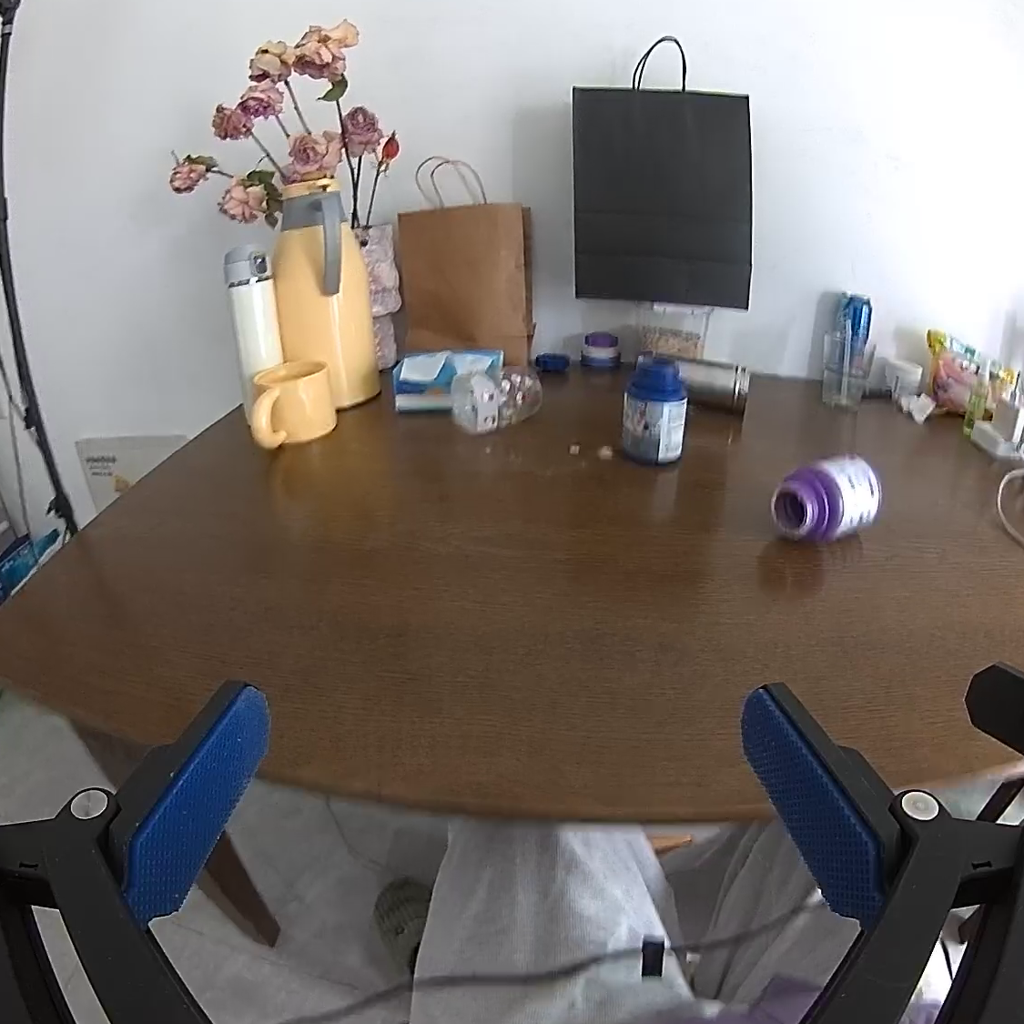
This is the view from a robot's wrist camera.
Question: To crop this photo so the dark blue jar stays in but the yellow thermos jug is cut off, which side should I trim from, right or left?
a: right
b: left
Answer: b: left

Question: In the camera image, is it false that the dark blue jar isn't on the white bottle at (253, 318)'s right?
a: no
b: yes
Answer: b: yes

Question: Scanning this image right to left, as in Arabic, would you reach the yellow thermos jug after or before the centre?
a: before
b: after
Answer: b: after

